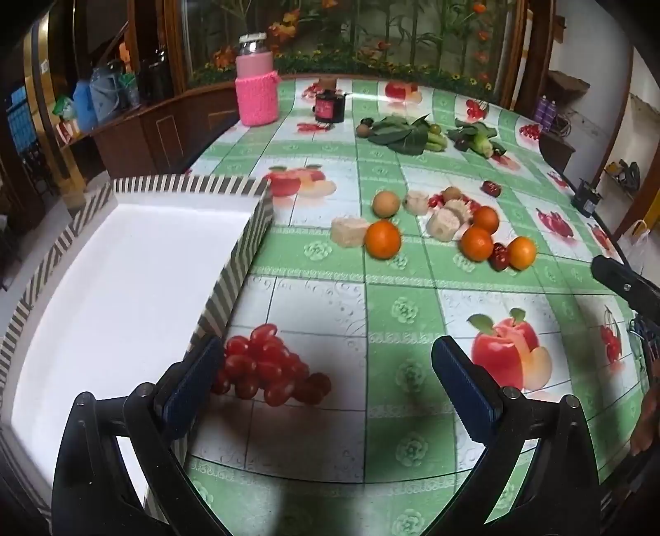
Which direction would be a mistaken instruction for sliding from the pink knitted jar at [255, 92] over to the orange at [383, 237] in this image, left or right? left
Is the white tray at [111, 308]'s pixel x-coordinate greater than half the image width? no
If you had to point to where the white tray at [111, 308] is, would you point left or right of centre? left
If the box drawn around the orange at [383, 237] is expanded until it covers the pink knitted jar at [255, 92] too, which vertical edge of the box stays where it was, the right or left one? right
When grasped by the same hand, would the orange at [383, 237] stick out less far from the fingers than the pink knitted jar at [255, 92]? yes
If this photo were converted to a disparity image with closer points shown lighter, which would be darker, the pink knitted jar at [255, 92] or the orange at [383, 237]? the pink knitted jar
